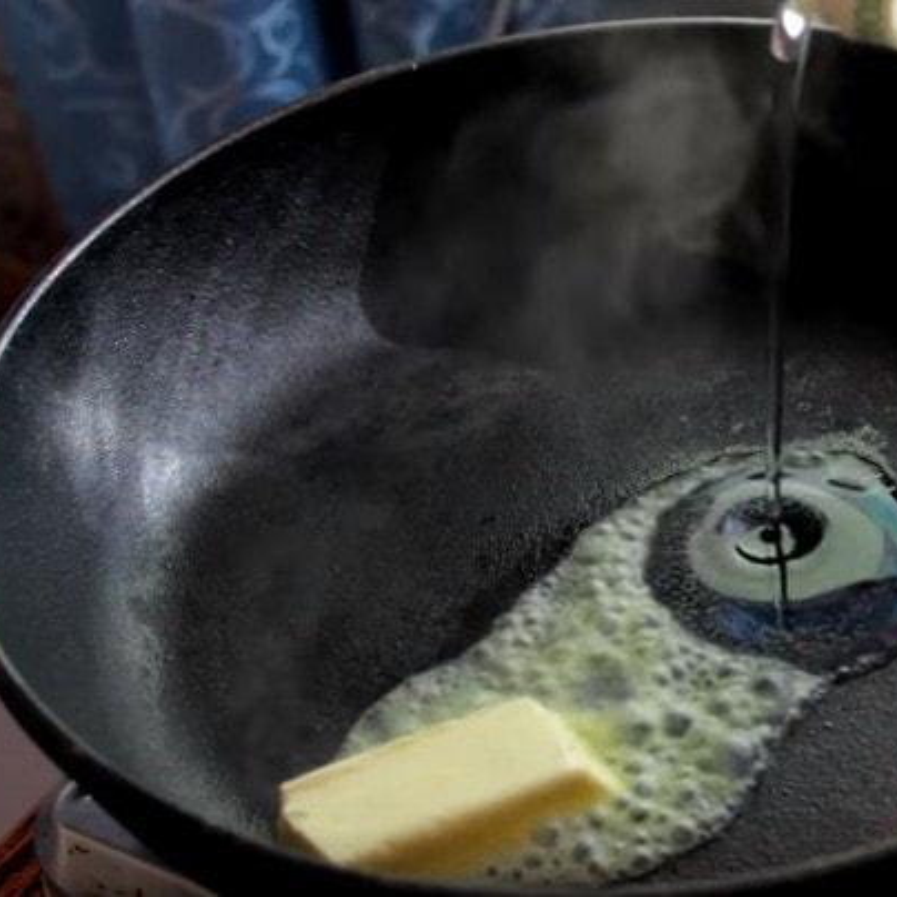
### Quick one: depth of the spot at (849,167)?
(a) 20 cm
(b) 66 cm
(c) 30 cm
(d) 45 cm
b

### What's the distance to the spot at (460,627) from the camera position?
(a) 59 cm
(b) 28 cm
a

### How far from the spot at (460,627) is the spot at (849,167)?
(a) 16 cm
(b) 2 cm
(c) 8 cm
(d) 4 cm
a

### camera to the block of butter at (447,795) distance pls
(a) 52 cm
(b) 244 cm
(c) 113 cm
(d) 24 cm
a

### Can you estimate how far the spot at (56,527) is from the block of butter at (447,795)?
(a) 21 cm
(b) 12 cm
b

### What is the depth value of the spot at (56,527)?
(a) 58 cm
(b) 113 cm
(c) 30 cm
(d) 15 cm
a

